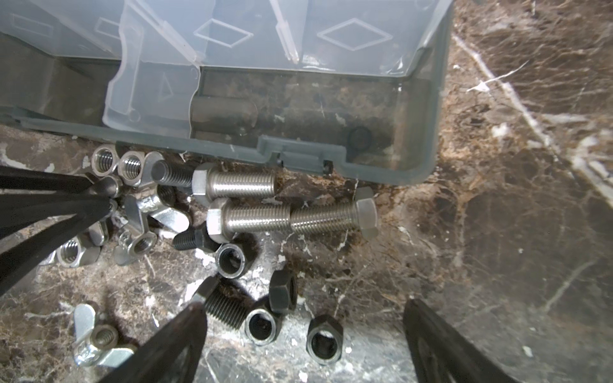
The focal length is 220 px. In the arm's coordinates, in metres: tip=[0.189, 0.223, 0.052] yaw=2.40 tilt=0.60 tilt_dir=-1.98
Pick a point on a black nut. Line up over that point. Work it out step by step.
Black nut: at (282, 289)
Going straight down, the gripper lands at: (319, 280)
Error right in the image ~ -0.018 m
Error up in the image ~ 0.001 m
Image right, in the arm's axes = (cos(yaw), sin(yaw)) = (cos(2.40), sin(2.40)) = (-0.737, 0.675)
Image up, in the arm's axes = (-sin(yaw), cos(yaw)) = (-0.675, -0.737)
Move = error right * image right + error up * image up = -0.018 * (-0.737, 0.675) + 0.001 * (-0.675, -0.737) = (0.013, -0.013) m
Target = tip + move = (0.189, 0.223) + (0.013, -0.013) = (0.202, 0.210) m
Length of the move = sqrt(0.013**2 + (-0.013)**2) = 0.018 m
Lined up already (within 0.02 m)? 0.018 < 0.02, so yes
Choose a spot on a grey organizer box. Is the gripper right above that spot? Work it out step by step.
Grey organizer box: at (307, 121)
Going straight down, the gripper lands at: (319, 280)
Error right in the image ~ -0.006 m
Error up in the image ~ 0.097 m
Image right, in the arm's axes = (cos(yaw), sin(yaw)) = (cos(2.40), sin(2.40)) = (-0.737, 0.675)
Image up, in the arm's axes = (-sin(yaw), cos(yaw)) = (-0.675, -0.737)
Move = error right * image right + error up * image up = -0.006 * (-0.737, 0.675) + 0.097 * (-0.675, -0.737) = (-0.061, -0.076) m
Target = tip + move = (0.189, 0.223) + (-0.061, -0.076) = (0.128, 0.147) m
Length of the move = sqrt((-0.061)**2 + (-0.076)**2) = 0.097 m
Lined up (within 0.02 m)? 0.097 >= 0.02, so no
